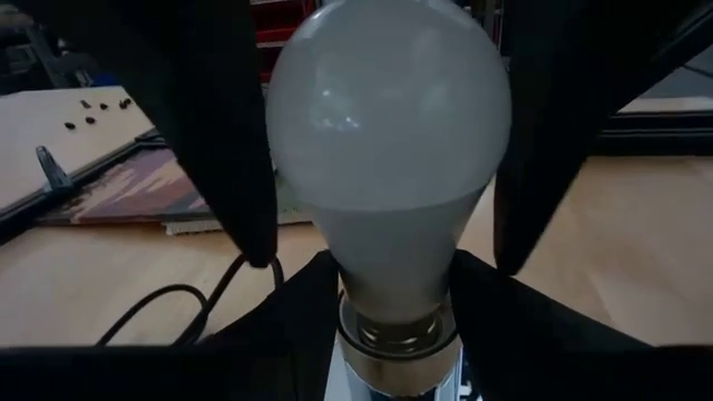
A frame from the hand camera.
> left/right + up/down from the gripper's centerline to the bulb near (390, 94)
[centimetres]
Go 0.5 centimetres to the left and 5.1 centimetres up.
